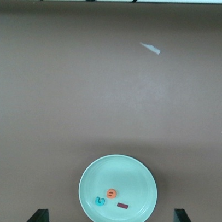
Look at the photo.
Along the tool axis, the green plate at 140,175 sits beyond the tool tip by 36.8 centimeters.
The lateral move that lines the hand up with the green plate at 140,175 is 4.8 centimeters to the right.
